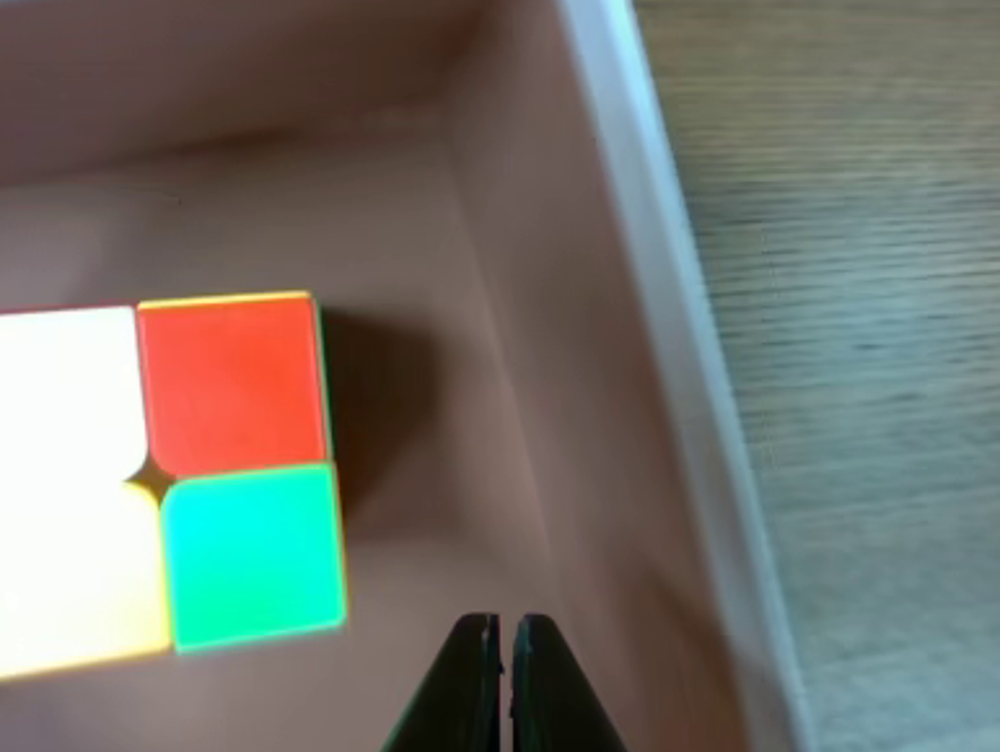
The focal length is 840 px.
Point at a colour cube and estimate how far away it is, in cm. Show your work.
Position in the image: (107, 398)
Opposite edges: (126, 308), (161, 651)
Size in pixels = sqrt((161 - 126)^2 + (651 - 308)^2) = 345 px
Real size ≈ 4.4 cm
Depth = focal length * real size / size in pixels = 840 * 4.4 / 345 = 10.7 cm
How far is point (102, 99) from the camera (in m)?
0.131
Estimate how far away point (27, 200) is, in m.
0.156
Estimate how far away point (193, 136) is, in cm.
15.6
